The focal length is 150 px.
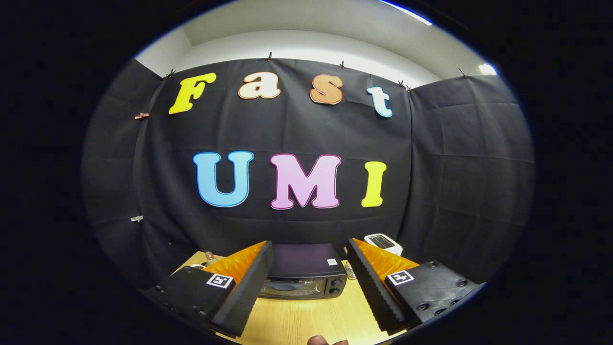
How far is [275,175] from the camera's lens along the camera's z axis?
0.742m

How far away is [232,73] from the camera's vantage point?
66.6cm

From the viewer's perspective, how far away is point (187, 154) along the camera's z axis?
0.638 m

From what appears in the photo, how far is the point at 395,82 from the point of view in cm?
89.1

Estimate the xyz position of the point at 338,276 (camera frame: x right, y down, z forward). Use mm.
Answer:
(94, 394, 404)

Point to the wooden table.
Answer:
(306,319)

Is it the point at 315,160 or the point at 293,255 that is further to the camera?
the point at 315,160

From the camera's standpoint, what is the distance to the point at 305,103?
2.506 ft

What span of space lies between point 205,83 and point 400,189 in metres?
1.517

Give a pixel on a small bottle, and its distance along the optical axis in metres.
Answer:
(209, 258), 0.409 metres

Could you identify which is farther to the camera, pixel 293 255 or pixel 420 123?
pixel 420 123

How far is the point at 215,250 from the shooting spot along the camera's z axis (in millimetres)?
675

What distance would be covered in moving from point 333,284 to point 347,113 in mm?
952

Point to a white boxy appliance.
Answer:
(383,242)

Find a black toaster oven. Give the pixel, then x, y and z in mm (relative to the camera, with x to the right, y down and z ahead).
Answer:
[303, 272], at (-25, 387, 431)

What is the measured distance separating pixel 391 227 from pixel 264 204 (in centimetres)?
83.3

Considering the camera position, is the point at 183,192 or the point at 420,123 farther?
the point at 420,123

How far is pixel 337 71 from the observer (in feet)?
2.623

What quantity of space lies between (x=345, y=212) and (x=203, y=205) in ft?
2.568

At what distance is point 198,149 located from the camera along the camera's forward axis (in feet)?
2.144

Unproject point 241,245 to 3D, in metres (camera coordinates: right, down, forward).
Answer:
(-0.384, 0.445, 0.708)
